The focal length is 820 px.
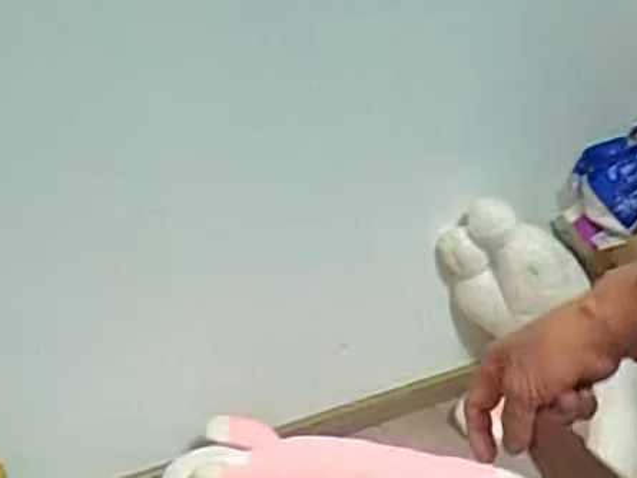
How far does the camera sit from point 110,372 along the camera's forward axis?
1614 mm

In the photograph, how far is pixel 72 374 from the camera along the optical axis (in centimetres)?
160.7

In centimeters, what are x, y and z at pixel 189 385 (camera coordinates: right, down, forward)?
(-25.4, 29.0, 163.8)

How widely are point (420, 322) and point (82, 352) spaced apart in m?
0.66

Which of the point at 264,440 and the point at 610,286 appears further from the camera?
the point at 264,440

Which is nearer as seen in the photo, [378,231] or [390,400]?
[378,231]

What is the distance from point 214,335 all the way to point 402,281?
371 millimetres

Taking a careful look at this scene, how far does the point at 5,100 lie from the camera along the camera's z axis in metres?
1.09

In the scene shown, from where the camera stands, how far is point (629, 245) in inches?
61.71

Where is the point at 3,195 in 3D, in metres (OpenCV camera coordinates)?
(-0.470, -0.065, 1.250)

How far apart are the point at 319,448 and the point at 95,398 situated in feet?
2.06

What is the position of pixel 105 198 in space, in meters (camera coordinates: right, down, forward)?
(-0.313, -0.060, 1.221)

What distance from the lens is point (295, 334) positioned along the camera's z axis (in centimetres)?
157.6

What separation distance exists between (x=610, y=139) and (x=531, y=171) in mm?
236

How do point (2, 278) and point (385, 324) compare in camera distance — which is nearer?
point (2, 278)

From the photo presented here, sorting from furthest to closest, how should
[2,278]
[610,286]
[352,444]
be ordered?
[2,278], [352,444], [610,286]

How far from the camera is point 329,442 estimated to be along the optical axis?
1.26 m

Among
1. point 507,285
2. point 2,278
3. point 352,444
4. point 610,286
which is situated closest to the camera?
point 610,286

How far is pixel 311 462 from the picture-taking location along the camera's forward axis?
1230 mm

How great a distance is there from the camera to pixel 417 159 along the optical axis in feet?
4.25

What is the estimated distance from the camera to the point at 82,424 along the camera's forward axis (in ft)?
5.62

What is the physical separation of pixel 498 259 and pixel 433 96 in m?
0.48

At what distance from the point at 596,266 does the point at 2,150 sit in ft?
3.57
